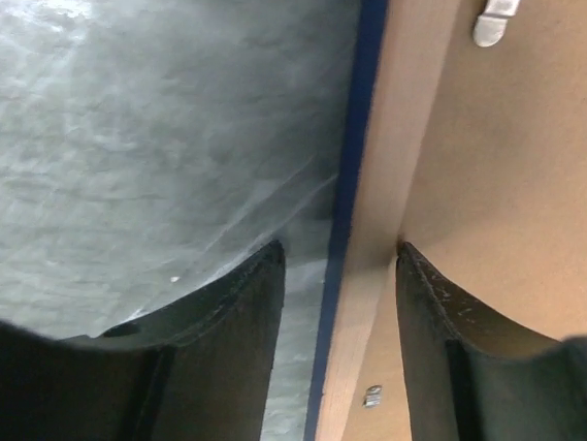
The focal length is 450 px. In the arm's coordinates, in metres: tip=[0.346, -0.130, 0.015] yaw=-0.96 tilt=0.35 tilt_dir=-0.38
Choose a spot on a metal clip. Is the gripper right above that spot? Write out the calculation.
Metal clip: at (491, 18)
Going straight down, the gripper lands at: (339, 248)
Error right in the image ≈ 0.040 m
Error up in the image ≈ 0.072 m
Image right, in the arm's axes = (cos(yaw), sin(yaw)) = (cos(-0.96), sin(-0.96)) = (0.574, -0.819)
Image up, in the arm's axes = (-sin(yaw), cos(yaw)) = (0.819, 0.574)
Move = error right * image right + error up * image up = 0.040 * (0.574, -0.819) + 0.072 * (0.819, 0.574) = (0.082, 0.009) m
New position = tip + move = (0.346, -0.130) + (0.082, 0.009) = (0.428, -0.121) m
Distance to move = sqrt(0.082^2 + 0.009^2) = 0.082 m
Lined up (within 0.02 m)? 0.082 >= 0.02, so no
